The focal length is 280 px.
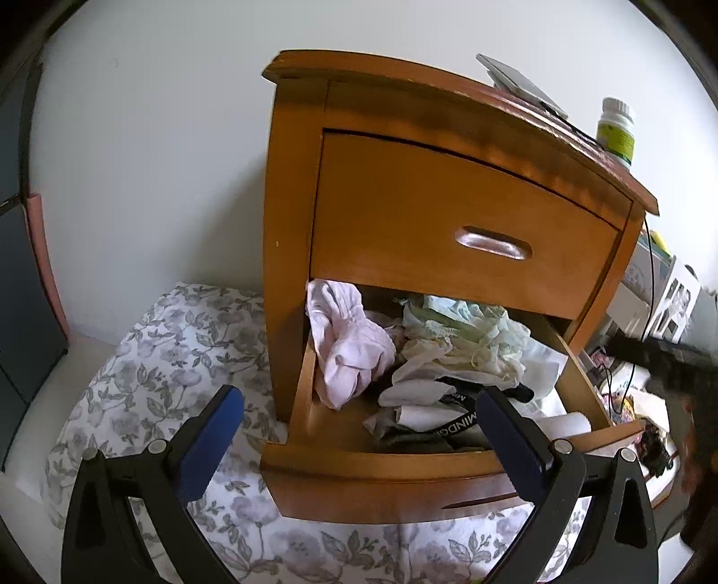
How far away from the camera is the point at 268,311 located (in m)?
0.30

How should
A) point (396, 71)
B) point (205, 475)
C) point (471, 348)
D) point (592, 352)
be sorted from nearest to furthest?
point (205, 475)
point (396, 71)
point (471, 348)
point (592, 352)

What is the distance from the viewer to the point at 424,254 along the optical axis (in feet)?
0.88

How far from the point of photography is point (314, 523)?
289 mm

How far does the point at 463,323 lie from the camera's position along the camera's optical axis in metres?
0.27

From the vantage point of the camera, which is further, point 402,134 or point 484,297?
point 484,297

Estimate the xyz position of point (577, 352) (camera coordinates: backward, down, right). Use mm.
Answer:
(-337, 74, 355)

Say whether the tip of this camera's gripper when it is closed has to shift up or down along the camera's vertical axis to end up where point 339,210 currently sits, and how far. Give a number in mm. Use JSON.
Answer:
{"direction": "up", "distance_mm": 124}

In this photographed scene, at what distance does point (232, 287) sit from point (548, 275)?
0.74 m

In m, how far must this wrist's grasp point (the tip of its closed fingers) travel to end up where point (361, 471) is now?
0.06

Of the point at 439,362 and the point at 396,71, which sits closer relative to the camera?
the point at 396,71

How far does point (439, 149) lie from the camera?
207 mm

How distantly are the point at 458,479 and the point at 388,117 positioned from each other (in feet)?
0.89

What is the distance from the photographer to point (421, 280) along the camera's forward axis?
28.5 cm

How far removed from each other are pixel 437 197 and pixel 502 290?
0.451 ft

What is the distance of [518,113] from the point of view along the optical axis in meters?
0.16

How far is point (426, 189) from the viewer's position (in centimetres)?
23.0

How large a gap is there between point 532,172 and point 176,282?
34.78 inches

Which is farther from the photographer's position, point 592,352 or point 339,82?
point 592,352

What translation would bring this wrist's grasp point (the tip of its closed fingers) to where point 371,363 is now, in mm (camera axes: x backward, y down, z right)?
(-111, 15, 13)

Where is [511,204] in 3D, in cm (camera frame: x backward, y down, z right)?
(-23.1, -10.3, 15.4)

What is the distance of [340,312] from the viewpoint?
27.1 centimetres

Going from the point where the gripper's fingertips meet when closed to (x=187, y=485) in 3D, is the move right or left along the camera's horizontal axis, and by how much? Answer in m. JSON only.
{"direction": "left", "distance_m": 0.052}

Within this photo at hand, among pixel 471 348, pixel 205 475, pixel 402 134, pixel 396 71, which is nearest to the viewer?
pixel 205 475

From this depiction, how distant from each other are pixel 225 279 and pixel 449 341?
2.135 feet

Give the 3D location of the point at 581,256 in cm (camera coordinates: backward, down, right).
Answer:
(-25.5, -6.3, 28.0)
